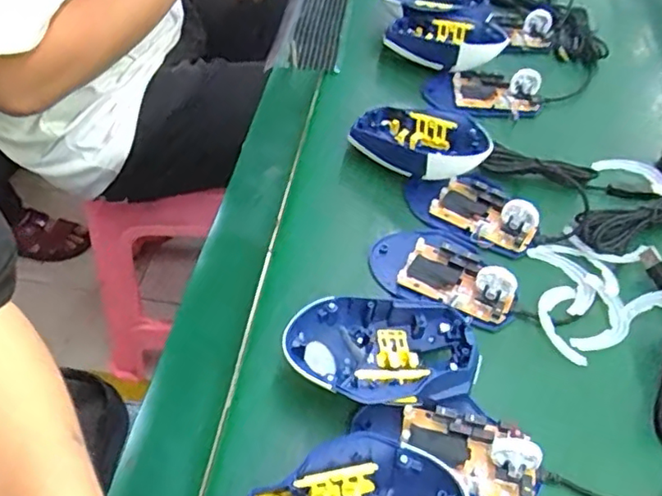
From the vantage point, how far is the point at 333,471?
1.024 feet

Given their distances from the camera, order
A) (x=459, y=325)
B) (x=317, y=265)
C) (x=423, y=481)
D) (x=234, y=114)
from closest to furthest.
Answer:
(x=423, y=481), (x=459, y=325), (x=317, y=265), (x=234, y=114)

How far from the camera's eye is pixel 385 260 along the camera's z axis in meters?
0.455

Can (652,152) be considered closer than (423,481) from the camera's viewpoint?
No

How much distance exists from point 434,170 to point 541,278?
0.385 feet

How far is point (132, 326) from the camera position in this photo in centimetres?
104.1

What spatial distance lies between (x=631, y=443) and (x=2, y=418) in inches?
14.54

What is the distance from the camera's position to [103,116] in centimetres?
72.7

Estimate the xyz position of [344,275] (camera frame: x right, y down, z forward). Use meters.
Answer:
(0.009, 0.021, 0.442)

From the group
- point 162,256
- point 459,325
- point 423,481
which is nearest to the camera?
point 423,481

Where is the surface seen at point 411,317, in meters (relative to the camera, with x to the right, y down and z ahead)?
(0.053, 0.046, 0.395)

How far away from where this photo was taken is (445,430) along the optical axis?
36.1 centimetres

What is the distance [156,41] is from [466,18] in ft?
1.391

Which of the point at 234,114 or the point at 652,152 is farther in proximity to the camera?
the point at 234,114

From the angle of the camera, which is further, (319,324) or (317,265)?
(317,265)

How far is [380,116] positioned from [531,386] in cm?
26.3

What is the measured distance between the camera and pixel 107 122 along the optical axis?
28.75 inches

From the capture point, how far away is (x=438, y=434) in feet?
1.176

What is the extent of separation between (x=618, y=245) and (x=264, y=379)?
0.297 m

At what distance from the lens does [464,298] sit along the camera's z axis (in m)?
0.423

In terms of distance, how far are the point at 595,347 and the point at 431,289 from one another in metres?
0.116

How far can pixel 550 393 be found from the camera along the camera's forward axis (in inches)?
16.14

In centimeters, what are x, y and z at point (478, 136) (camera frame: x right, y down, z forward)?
(12.1, -9.1, 49.8)
